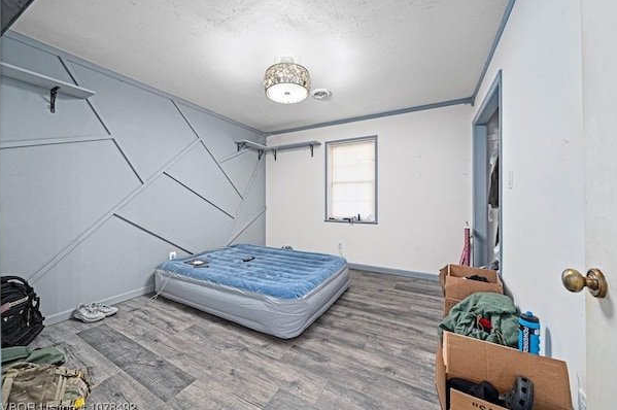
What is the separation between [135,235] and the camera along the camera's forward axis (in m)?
2.78

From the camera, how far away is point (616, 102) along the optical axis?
0.54 meters

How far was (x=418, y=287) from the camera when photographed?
317 cm

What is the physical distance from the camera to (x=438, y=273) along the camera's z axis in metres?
3.45

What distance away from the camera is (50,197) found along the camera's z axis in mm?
2150

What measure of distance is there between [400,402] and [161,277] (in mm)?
2643

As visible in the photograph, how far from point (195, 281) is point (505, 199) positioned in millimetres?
2921

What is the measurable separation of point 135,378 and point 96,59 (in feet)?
9.44

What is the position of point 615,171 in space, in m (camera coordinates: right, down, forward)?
(0.69, -0.08, 0.54)

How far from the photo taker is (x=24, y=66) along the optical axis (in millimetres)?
2004

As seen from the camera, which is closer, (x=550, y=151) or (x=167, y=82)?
(x=550, y=151)

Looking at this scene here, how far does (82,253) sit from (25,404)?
1643 mm

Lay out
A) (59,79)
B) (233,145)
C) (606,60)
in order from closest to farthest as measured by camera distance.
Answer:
1. (606,60)
2. (59,79)
3. (233,145)

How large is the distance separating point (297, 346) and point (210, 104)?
332cm

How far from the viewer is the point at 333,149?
14.2 ft

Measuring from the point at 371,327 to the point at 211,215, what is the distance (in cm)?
278

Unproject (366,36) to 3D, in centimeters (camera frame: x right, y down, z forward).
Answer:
(50, -146, 204)

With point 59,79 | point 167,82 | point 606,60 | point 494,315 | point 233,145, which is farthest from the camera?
point 233,145

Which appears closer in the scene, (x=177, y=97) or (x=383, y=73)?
(x=383, y=73)

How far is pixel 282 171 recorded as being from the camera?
15.6 ft

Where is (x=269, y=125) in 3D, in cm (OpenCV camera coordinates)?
(-75, -152, 446)

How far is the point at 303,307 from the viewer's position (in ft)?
6.72

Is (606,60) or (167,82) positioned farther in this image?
(167,82)
